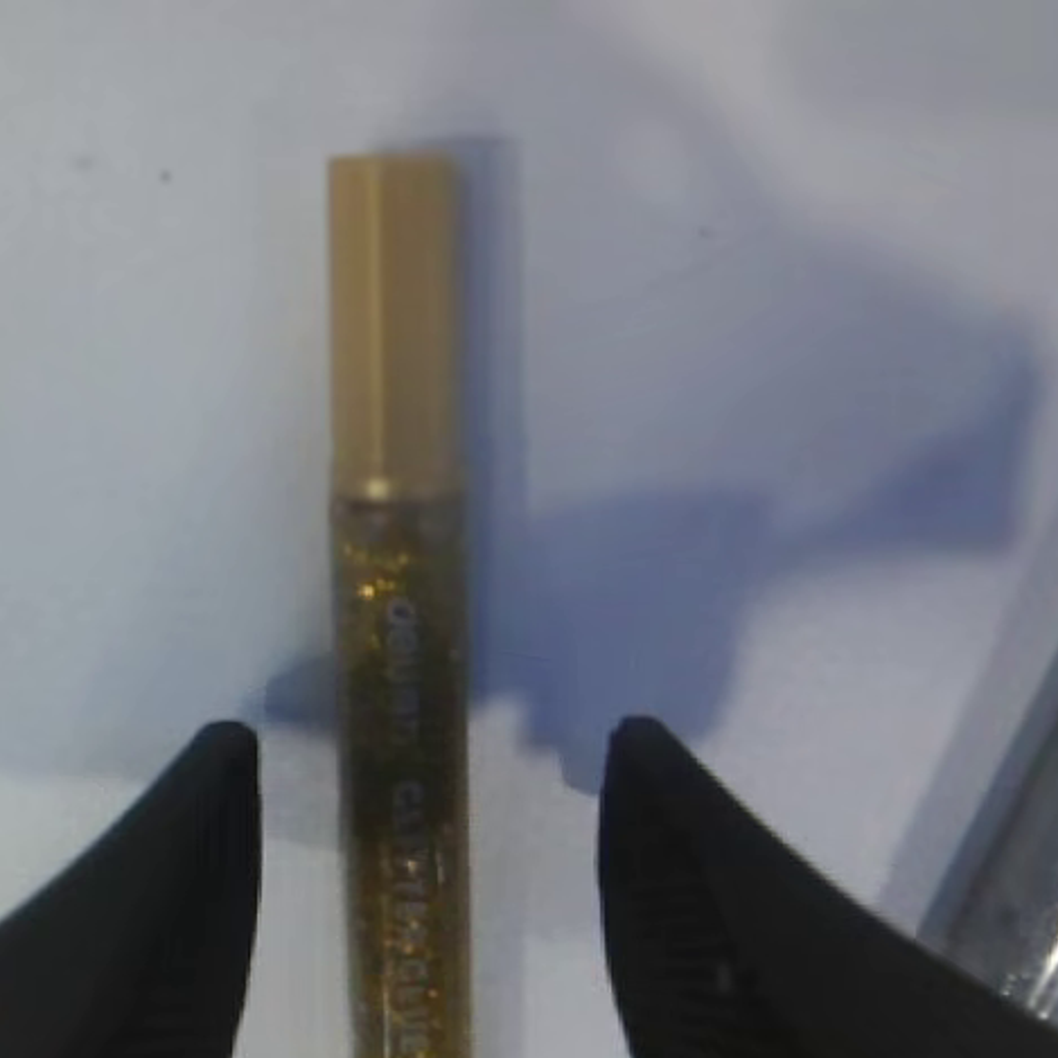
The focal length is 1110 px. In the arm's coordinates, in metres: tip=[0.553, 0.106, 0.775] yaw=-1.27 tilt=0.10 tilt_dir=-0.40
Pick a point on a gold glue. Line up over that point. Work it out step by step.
Gold glue: at (395, 677)
Spot straight below the gripper: (432, 795)
Gap right in the picture: about -0.004 m
Gap up in the picture: about 0.015 m
Picture right, in the arm's axes = (cos(yaw), sin(yaw)) = (cos(-1.27), sin(-1.27)) = (0.296, -0.955)
Picture up, in the arm's axes = (-sin(yaw), cos(yaw)) = (0.955, 0.296)
Move = gap right * picture right + gap up * picture up = -0.004 * (0.296, -0.955) + 0.015 * (0.955, 0.296) = (0.013, 0.008) m
Target = tip + move = (0.553, 0.106) + (0.013, 0.008) = (0.566, 0.114) m
Distance to move = sqrt(0.013^2 + 0.008^2) = 0.015 m
Lined up before the move (within 0.02 m)? 0.015 < 0.02, so yes
